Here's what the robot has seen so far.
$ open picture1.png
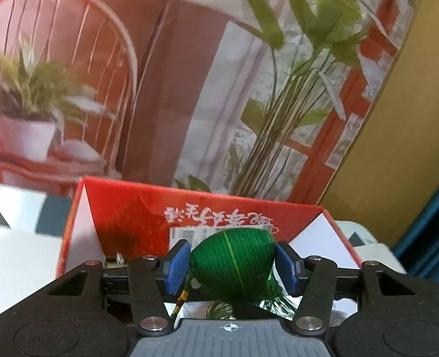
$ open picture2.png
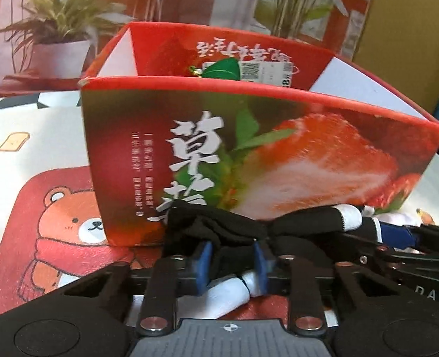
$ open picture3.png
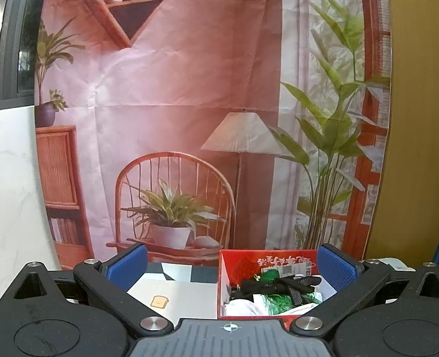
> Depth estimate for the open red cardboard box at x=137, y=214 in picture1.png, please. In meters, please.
Depth: 0.266 meters.
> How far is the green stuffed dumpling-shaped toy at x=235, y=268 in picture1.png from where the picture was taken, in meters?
Close to 0.140 meters.
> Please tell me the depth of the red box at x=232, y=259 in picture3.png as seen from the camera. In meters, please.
Maybe 0.609 meters.
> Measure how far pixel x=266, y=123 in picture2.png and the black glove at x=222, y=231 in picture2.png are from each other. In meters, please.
roughly 0.065 meters
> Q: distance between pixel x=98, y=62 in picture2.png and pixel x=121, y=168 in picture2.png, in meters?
Just about 0.067 meters.
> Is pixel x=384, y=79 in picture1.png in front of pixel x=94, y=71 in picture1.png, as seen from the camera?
No
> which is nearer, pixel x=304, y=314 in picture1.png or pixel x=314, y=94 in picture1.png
I'd say pixel x=304, y=314 in picture1.png.
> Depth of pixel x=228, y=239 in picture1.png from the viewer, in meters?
Approximately 0.146 meters.
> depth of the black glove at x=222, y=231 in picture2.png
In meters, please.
Estimated at 0.148 meters.
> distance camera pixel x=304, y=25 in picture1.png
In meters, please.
Roughly 0.403 meters from the viewpoint.
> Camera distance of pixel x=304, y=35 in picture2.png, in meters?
Depth: 0.535 meters.
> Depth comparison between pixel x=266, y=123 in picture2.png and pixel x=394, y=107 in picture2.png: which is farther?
Pixel x=394, y=107 in picture2.png is further.
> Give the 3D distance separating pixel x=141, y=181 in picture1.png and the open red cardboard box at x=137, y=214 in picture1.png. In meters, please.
It comes to 0.288 meters.
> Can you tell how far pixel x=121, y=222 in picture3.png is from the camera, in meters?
0.863 meters from the camera.
